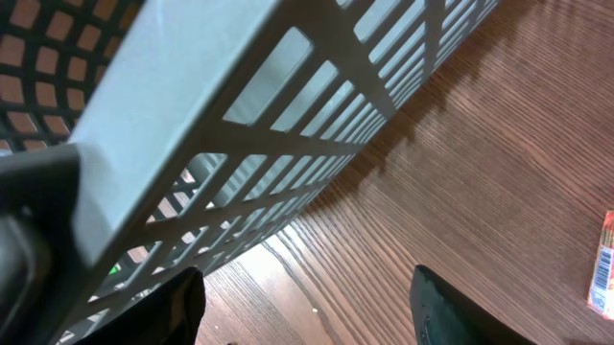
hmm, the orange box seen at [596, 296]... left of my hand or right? That's right.
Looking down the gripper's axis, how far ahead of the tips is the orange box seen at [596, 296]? Still 8.8cm.
